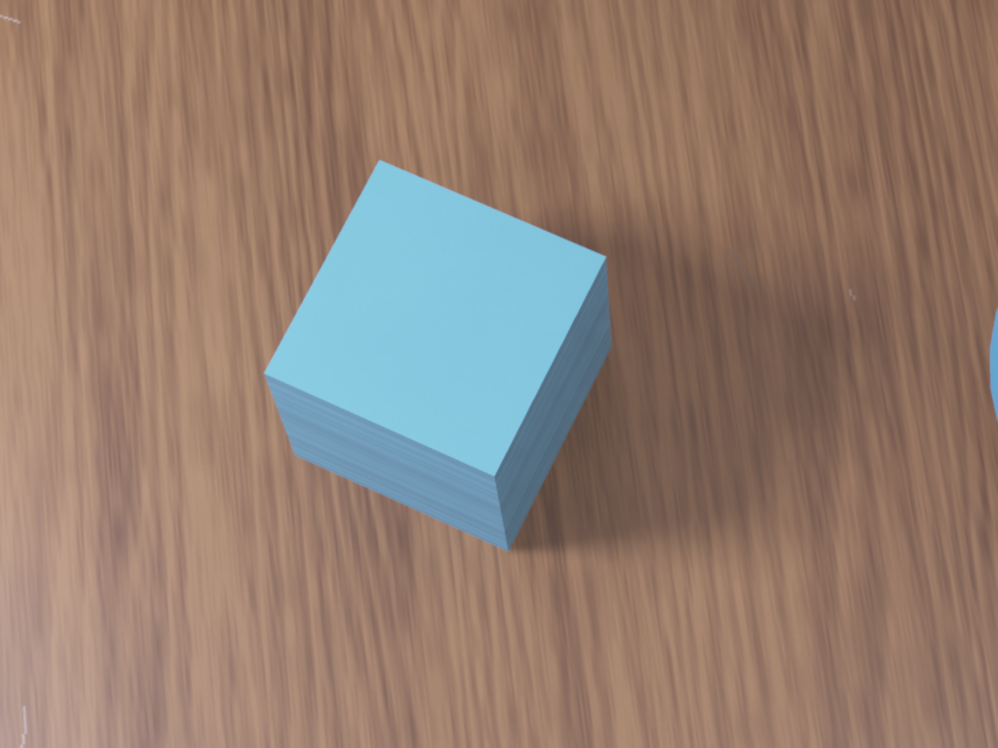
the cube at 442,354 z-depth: 585 mm
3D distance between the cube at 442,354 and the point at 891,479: 103 mm
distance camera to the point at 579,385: 620 mm
